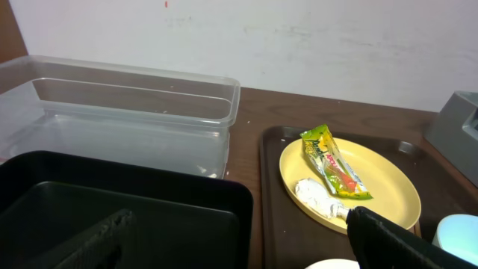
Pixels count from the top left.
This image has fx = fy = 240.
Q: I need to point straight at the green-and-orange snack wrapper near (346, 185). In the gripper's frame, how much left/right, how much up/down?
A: Right 14.1 cm / down 13.1 cm.
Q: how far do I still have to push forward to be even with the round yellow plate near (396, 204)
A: Approximately 17.6 cm.
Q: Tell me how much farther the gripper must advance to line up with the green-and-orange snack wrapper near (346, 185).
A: Approximately 19.0 cm.
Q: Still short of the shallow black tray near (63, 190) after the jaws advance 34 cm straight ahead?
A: No.
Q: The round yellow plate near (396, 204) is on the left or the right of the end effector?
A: Right.
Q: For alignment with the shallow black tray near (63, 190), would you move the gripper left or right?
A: Left.
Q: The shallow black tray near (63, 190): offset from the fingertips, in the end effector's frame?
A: Left 20.9 cm / down 11.2 cm / forward 15.5 cm.
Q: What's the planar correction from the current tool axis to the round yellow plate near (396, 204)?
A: Right 20.6 cm / down 15.1 cm.
